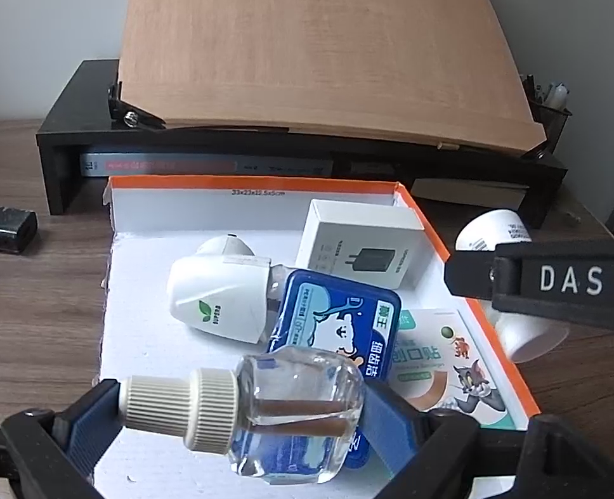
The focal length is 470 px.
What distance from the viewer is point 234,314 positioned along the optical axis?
0.26 metres

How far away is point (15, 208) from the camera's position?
0.35 m

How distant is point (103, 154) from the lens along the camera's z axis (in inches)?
15.40

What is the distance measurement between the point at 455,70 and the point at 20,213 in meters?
0.41

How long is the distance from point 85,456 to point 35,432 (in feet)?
0.07

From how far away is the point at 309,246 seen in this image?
1.031 ft

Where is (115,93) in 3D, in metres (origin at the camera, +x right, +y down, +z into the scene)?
(-0.135, -0.115, 0.310)

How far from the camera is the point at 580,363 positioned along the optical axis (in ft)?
1.08

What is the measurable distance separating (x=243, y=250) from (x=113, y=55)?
13.53 inches

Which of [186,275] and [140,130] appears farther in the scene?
[140,130]

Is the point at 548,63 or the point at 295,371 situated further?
the point at 548,63

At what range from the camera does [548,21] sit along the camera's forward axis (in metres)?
0.55

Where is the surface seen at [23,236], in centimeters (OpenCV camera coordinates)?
(-21.2, -1.3, 31.2)

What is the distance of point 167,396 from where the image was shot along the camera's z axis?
12.6cm

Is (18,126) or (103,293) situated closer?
(103,293)

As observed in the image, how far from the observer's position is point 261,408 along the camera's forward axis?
0.13 m

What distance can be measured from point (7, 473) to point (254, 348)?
205 millimetres

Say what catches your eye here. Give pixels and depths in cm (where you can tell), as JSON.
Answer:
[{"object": "clear glass bottle", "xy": [295, 418]}, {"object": "white carton", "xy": [361, 243], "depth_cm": 31.6}, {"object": "blue tin", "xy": [339, 329], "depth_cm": 22.4}, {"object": "orange-rimmed box", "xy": [430, 238], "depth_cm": 33.4}]
